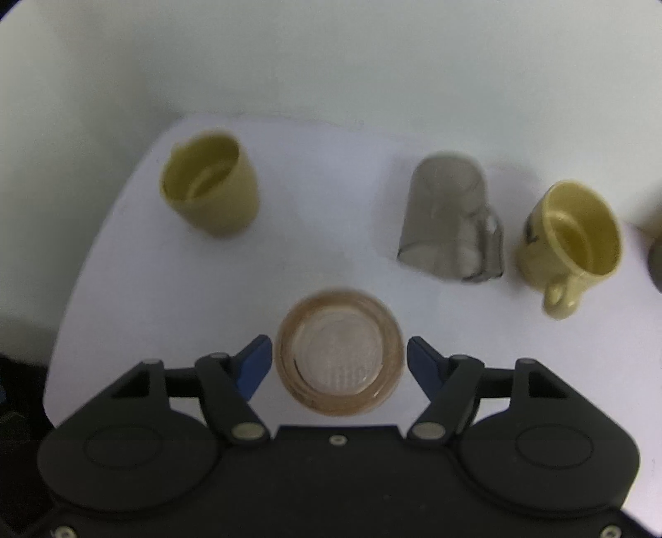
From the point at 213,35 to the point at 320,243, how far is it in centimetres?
26.6

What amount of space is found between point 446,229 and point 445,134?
0.12 metres

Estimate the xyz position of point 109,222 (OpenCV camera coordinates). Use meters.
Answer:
(-0.328, -0.079, 0.343)

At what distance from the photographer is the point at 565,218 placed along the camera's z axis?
21.5 centimetres

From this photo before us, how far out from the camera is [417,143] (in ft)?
0.95

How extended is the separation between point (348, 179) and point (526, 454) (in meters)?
0.30

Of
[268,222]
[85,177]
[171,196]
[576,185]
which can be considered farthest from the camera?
[85,177]

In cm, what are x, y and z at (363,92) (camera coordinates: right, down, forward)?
(2.3, -18.2, 26.1)

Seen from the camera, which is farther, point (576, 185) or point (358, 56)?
point (358, 56)

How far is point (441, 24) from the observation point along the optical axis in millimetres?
171

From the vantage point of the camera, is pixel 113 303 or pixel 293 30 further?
pixel 113 303

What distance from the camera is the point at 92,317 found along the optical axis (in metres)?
0.28

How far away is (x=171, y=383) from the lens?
0.08 meters

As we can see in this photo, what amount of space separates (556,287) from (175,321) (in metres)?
0.34

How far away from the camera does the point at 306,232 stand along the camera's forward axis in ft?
0.96

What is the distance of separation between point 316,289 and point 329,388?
13.7 cm

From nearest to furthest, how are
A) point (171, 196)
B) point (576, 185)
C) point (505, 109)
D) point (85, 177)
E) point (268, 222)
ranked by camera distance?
1. point (576, 185)
2. point (505, 109)
3. point (171, 196)
4. point (268, 222)
5. point (85, 177)

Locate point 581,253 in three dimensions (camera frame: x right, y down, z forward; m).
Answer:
(0.217, -0.022, 0.212)

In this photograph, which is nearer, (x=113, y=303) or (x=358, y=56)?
(x=358, y=56)

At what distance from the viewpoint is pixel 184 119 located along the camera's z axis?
0.37 metres

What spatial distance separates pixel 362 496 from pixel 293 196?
304 millimetres

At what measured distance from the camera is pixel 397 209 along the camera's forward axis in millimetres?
294

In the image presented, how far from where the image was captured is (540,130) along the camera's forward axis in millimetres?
213
